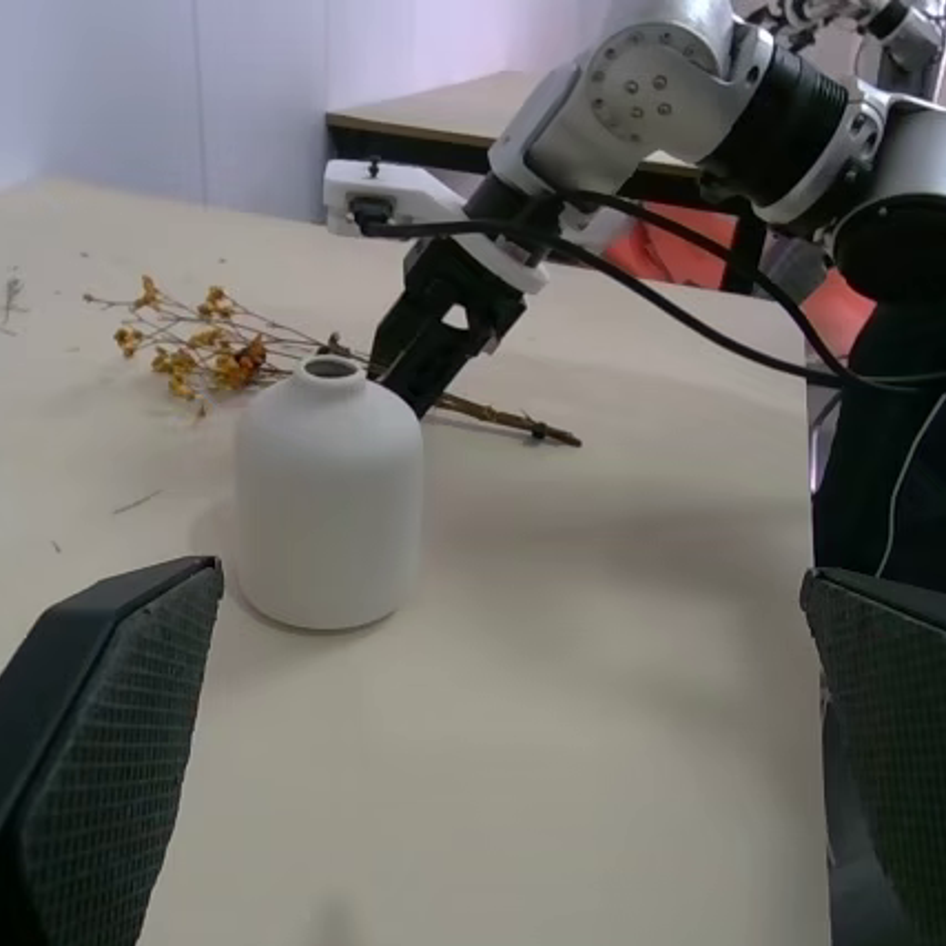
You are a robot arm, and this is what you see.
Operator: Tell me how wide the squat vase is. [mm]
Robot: 69 mm
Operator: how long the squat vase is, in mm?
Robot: 102 mm
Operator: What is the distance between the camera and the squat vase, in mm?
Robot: 307 mm
